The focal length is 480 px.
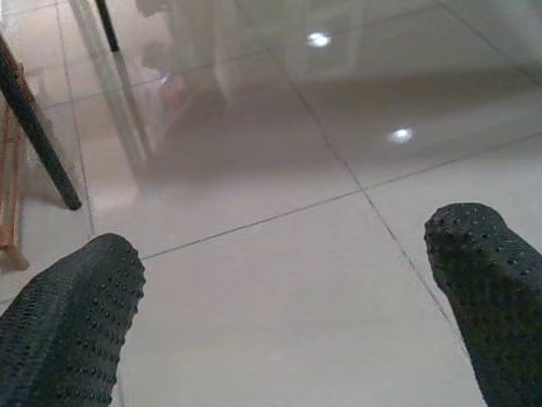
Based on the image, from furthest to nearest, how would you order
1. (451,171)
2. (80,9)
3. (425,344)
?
(80,9) → (451,171) → (425,344)

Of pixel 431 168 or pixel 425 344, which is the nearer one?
pixel 425 344

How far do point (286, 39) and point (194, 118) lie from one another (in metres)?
0.36

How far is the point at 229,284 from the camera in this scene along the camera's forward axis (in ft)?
2.63

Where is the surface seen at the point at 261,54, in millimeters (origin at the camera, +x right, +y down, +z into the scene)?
(-26, -367, 1194)

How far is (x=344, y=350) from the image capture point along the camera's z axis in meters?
0.73

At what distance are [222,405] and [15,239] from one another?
1.602ft

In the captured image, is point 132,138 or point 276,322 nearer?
point 276,322

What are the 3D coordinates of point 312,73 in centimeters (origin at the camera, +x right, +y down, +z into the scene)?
(9.6, -30.6, 114.3)

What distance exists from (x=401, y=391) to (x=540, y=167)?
54.0 centimetres

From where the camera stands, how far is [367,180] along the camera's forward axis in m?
0.94

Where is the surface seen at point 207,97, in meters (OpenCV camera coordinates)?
(-0.146, -0.240, 1.093)

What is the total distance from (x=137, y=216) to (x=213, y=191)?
0.494 feet

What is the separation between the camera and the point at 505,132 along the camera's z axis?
101.0 cm

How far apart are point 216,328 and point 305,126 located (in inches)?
18.92

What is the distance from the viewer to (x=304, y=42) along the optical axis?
4.001 feet

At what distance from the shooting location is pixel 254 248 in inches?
33.24

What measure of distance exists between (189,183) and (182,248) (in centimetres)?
15.1

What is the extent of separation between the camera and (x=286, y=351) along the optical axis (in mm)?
727

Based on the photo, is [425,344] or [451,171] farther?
[451,171]

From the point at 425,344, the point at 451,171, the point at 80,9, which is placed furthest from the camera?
the point at 80,9

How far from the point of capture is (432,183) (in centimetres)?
93.1

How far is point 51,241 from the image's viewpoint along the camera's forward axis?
0.85 meters
